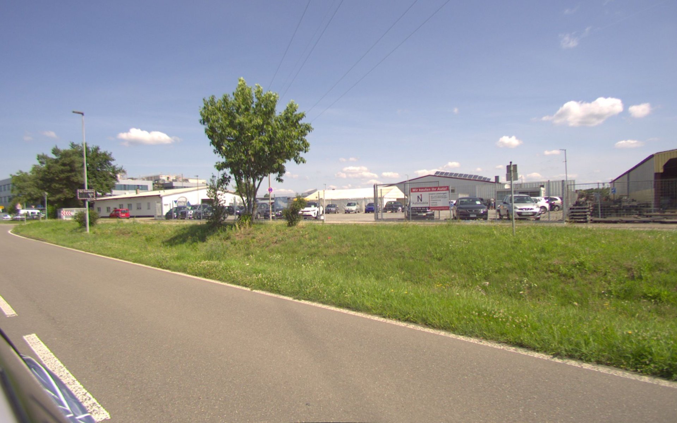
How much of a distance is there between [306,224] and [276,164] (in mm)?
3119

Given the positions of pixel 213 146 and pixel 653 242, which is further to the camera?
pixel 213 146

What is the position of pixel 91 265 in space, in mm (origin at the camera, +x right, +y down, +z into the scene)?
(-7525, 1681, 10947)

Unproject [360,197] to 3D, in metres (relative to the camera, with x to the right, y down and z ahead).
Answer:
(4.20, -1.93, 53.80)

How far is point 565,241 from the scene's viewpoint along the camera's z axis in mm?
7712

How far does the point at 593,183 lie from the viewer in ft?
69.3

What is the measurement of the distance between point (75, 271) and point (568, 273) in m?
12.2

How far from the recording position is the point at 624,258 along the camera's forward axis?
6.47 metres

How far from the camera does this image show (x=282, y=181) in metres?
16.8

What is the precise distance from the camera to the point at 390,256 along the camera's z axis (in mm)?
9150

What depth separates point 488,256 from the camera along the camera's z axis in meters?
7.84

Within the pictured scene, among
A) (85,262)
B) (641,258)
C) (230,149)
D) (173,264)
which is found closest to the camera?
(641,258)

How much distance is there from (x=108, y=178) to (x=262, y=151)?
60424 millimetres

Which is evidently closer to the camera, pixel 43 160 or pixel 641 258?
pixel 641 258

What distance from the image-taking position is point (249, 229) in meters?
15.4

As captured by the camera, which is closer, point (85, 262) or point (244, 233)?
point (85, 262)

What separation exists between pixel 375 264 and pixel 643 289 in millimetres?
5093

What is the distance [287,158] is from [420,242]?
24.2 ft

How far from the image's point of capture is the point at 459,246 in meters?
8.51

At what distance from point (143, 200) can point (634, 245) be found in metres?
75.4

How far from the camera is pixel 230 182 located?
1518 centimetres

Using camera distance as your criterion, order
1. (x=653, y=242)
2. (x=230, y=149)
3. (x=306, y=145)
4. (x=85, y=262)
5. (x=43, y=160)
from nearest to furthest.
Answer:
(x=653, y=242) → (x=85, y=262) → (x=230, y=149) → (x=306, y=145) → (x=43, y=160)

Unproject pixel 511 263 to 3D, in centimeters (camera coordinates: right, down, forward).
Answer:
(368, 106, 729)
